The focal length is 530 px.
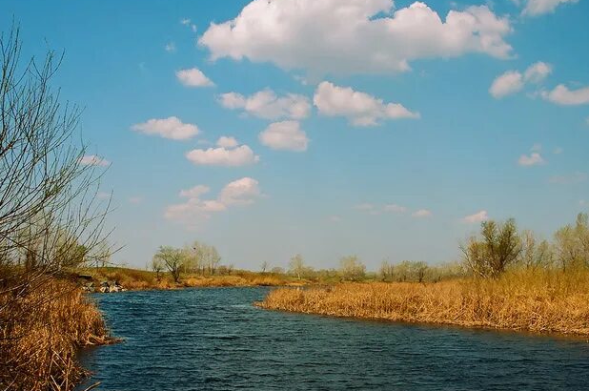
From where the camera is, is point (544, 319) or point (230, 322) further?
point (230, 322)

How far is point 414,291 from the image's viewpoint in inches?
1246

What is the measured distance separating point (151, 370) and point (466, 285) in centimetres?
2058

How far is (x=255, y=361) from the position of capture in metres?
17.2

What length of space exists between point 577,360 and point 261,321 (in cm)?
1716

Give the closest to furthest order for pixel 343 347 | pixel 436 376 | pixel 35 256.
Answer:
pixel 35 256
pixel 436 376
pixel 343 347

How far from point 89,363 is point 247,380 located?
560 centimetres

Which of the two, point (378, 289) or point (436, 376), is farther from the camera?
point (378, 289)

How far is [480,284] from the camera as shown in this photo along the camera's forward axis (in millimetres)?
29493

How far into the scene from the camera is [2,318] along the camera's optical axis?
8.02m

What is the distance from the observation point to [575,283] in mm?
24846

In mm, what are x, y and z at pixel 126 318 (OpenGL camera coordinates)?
(-9967, -7341, -30878)

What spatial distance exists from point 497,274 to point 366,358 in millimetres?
22572

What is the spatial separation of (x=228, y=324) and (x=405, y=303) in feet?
33.7

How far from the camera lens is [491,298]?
2747 centimetres

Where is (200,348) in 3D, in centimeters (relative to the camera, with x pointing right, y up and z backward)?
(-363, -593, -2008)

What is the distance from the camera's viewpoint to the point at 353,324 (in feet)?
91.1

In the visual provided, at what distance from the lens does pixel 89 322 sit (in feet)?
67.6

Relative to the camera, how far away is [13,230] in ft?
24.4

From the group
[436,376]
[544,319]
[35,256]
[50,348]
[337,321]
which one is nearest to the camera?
[35,256]

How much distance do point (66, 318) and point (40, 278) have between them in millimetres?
12199

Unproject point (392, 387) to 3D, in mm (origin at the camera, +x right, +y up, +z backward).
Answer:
(2509, -4947, -13335)

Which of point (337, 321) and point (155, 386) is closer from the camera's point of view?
point (155, 386)
